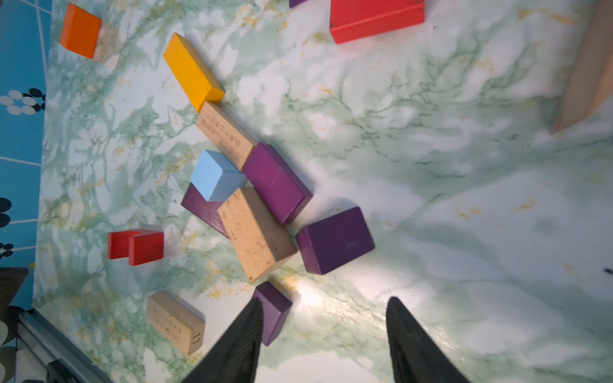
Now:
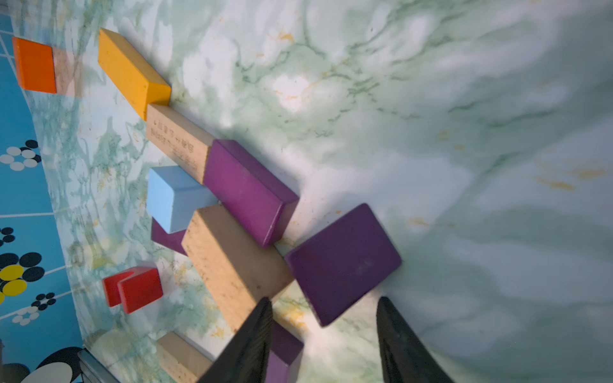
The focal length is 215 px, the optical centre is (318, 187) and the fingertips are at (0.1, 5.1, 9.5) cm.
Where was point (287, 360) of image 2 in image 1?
[280, 309]
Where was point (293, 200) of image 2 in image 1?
[309, 196]
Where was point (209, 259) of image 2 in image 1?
[241, 224]
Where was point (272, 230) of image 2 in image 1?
[291, 213]
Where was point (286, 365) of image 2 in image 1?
[279, 313]
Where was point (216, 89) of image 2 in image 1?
[265, 106]
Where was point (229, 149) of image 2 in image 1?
[269, 151]
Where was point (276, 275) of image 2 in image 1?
[285, 245]
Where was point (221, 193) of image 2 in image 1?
[255, 180]
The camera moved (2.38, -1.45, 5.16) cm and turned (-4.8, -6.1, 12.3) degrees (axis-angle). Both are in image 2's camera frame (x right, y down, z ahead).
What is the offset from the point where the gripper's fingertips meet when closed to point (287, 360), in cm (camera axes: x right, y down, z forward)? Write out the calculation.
Same point in image 1: (280, 309)
Lens distortion: small
Without the rotation = (280, 309) rotated by (4.8, 6.1, -12.3) degrees = (328, 288)
Shift in y = 288 - 360 = -72 px
Pixels from centre = 288 - 187 = 101 px
Depth = (focal length × move down - pixels from centre × move ahead) / shift = (215 × (-1.45) - 101 × 5.16) / (-72) = (-311.75 - 521.16) / (-72) = -832.91 / (-72) = 11.6 cm
Right of the camera ≈ -1.7 cm
Down from the camera ≈ 8.8 cm
From the fingertips = (right, down, depth) - fingertips = (-1.7, 8.8, 11.6) - (0.1, 5.1, 9.5) = (-1.8, 3.7, 2.1) cm
Is that point where the fingertips would close? no
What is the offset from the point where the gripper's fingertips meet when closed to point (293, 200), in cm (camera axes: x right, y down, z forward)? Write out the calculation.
Same point in image 1: (309, 196)
Lens distortion: small
Without the rotation = (309, 196) rotated by (4.8, 6.1, -12.3) degrees = (332, 177)
Shift in x = 332 - 293 = 39 px
Pixels from centre = 332 - 318 = 14 px
Depth = (focal length × move right - pixels from centre × move ahead) / shift = (215 × 2.38 - 14 × 5.16) / 39 = (511.7 - 72.24) / 39 = 439.46 / 39 = 11.3 cm
Right of the camera = (x - centre x) × depth / focal length = (293 - 318) × 11.3 / 215 = -1.3 cm
Down from the camera = (y - centre y) × depth / focal length = (200 - 187) × 11.3 / 215 = 0.7 cm
From the fingertips = (right, down, depth) - fingertips = (-1.3, 0.7, 11.3) - (0.1, 5.1, 9.5) = (-1.4, -4.4, 1.8) cm
Is that point where the fingertips would close? no
